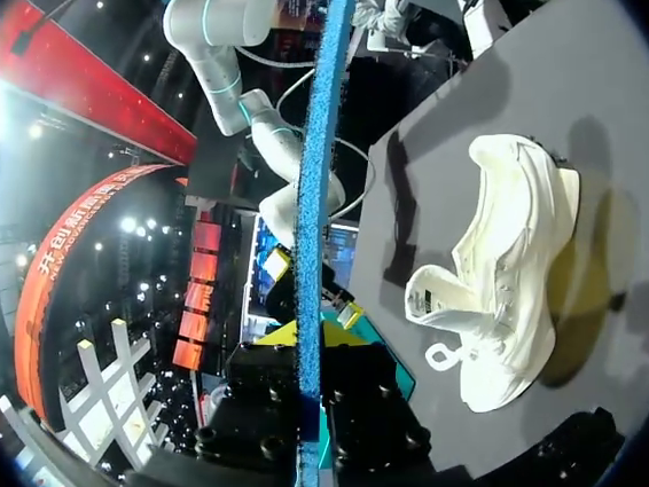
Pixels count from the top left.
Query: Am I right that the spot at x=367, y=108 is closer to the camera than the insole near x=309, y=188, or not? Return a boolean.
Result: false
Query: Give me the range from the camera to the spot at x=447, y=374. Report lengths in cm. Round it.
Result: 31 cm
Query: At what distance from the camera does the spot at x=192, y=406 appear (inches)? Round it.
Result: 194 in
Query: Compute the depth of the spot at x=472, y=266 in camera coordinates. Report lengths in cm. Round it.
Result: 21 cm
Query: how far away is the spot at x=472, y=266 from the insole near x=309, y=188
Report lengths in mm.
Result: 211 mm
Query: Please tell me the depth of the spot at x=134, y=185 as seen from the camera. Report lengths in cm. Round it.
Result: 351 cm
